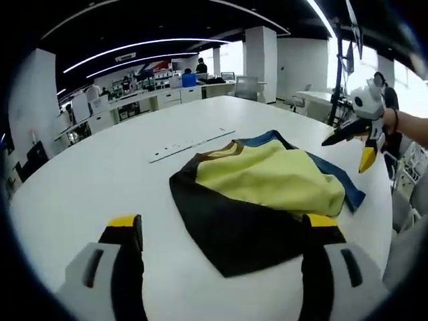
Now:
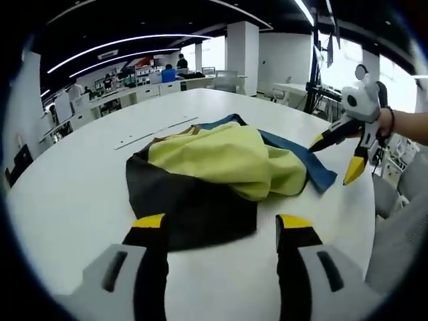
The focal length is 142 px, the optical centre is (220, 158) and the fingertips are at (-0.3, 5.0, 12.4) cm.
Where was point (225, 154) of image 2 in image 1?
[286, 181]
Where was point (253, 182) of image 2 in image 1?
[310, 210]
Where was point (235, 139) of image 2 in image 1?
[296, 168]
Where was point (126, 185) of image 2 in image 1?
[173, 205]
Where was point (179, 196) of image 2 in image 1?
[241, 223]
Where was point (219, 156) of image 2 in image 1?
[281, 183]
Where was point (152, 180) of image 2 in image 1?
[206, 203]
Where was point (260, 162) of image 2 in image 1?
[318, 191]
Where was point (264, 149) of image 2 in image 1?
[322, 178]
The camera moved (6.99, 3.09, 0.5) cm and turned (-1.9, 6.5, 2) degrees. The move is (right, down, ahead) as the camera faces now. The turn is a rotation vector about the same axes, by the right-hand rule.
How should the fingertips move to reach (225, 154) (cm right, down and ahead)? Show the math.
Same point in image 1: (286, 181)
Lens distortion: too large to triangulate
Depth: about 18.2 cm
Right of the camera = (x - centre x) * depth / focal length = (225 - 220) * 18.2 / 142 = 0.6 cm
Down from the camera = (y - centre y) * depth / focal length = (154 - 158) * 18.2 / 142 = -0.5 cm
Offset = (right, down, depth) - fingertips = (0.6, -0.5, 18.2) - (-0.3, 5.0, 12.4) = (0.9, -5.5, 5.8) cm
Between the fingers? no
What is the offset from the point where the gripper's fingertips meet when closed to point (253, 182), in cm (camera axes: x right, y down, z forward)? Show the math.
Same point in image 1: (310, 210)
Lens distortion: too large to triangulate
Depth: about 16.0 cm
Right of the camera: about 3.9 cm
Down from the camera: about 2.9 cm
Offset = (right, down, depth) - fingertips = (3.9, 2.9, 16.0) - (-0.3, 5.0, 12.4) = (4.2, -2.1, 3.6) cm
Between the fingers? no
